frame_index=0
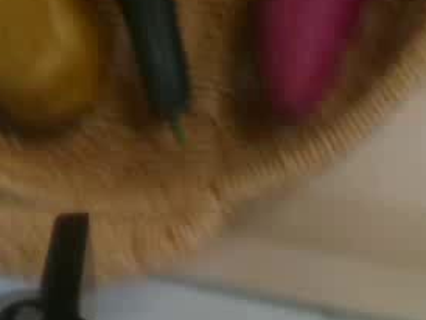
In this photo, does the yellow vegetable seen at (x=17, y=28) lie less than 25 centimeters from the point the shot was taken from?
no
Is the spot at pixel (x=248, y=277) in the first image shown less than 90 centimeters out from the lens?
yes
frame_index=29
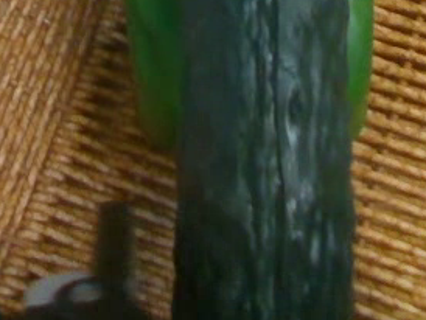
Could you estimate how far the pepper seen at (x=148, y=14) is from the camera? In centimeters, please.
21.8 centimeters
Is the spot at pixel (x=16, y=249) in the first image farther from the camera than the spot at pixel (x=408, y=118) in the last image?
yes
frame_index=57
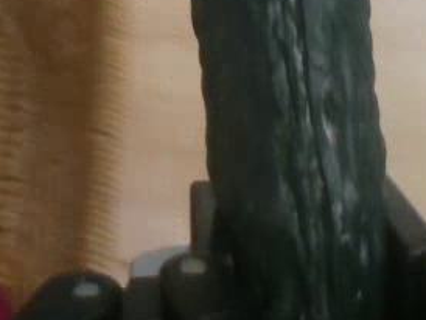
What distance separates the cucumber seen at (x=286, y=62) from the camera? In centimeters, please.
14.3 centimeters
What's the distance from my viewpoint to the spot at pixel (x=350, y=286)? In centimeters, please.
14.9 centimeters
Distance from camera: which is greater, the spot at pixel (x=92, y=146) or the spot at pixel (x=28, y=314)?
the spot at pixel (x=92, y=146)
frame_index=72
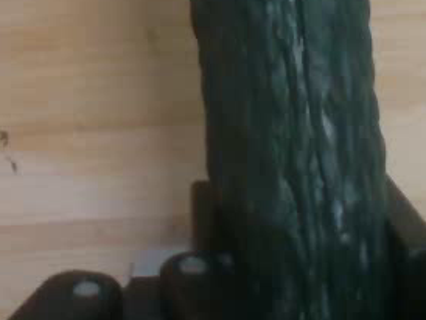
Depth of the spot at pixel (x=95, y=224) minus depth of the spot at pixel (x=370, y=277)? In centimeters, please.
8.8 centimeters
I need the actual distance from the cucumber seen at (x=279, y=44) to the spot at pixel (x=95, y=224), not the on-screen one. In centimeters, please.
10.3 centimeters
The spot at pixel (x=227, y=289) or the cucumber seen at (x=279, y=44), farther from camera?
the cucumber seen at (x=279, y=44)
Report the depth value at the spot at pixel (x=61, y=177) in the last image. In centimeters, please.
24.7 centimeters
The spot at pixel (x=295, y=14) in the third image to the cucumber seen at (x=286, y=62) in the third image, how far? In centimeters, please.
0.7 centimeters
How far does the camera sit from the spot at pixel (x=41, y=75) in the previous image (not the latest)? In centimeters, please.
37.3 centimeters
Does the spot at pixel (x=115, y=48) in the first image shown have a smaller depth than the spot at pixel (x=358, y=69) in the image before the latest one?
no
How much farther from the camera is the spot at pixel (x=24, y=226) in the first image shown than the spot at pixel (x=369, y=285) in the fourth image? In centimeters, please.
20.2 centimeters
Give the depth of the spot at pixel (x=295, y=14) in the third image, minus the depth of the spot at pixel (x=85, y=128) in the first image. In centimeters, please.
-25.7 centimeters
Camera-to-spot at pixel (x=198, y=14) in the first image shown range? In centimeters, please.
41.0 centimeters
